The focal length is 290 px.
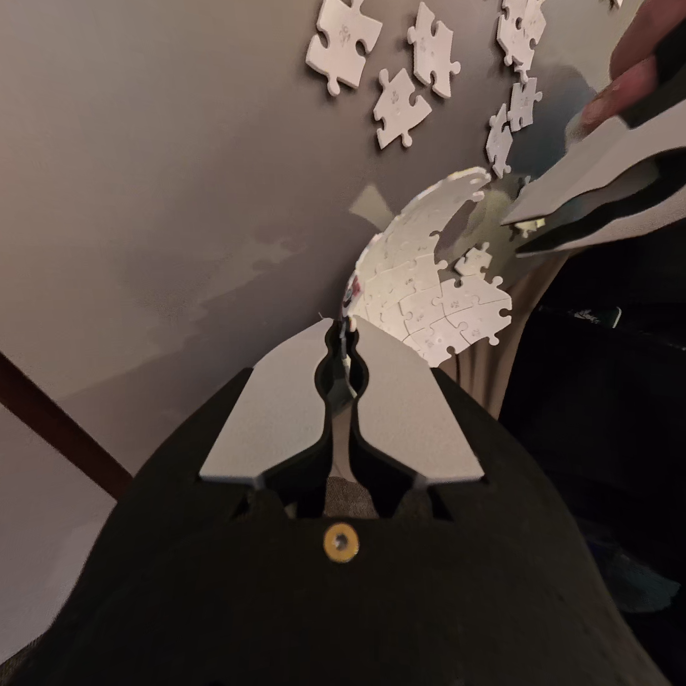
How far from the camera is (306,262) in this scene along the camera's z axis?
145mm

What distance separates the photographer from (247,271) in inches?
5.09

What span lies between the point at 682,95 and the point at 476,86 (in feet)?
0.32

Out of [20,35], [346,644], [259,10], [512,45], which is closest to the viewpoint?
[346,644]

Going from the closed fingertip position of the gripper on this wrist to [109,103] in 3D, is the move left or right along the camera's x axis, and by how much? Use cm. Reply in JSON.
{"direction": "left", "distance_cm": 7.4}

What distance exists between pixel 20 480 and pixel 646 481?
0.41 meters

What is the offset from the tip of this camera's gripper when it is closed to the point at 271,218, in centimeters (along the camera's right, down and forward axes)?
(-3.2, -4.5, -1.4)

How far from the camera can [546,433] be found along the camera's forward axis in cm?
29.3

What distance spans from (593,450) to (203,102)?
376mm

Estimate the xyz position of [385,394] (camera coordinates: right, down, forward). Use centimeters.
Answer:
(1.2, 1.5, 8.4)

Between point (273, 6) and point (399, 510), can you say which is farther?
point (273, 6)

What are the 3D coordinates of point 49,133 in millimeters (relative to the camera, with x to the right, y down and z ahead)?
(-87, -62, 85)

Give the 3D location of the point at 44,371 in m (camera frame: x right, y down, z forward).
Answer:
(-0.104, 0.010, 0.100)

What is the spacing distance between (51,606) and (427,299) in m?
0.25

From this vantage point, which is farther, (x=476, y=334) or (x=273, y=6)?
(x=476, y=334)

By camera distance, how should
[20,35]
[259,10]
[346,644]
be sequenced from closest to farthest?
[346,644]
[20,35]
[259,10]

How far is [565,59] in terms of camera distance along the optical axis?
0.708 feet

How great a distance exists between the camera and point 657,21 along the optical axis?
0.14 meters

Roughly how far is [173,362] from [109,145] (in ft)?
0.26

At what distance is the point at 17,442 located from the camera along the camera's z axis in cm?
11.0

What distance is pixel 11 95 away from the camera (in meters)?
0.08

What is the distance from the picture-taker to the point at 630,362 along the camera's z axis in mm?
250

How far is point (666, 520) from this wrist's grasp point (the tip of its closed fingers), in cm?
32.8

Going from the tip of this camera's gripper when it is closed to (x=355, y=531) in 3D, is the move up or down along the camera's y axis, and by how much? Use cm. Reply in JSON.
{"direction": "down", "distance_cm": 4.3}

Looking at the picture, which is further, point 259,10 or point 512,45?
point 512,45

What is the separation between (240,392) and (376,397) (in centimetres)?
4.0

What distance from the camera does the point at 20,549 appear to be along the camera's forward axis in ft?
0.39
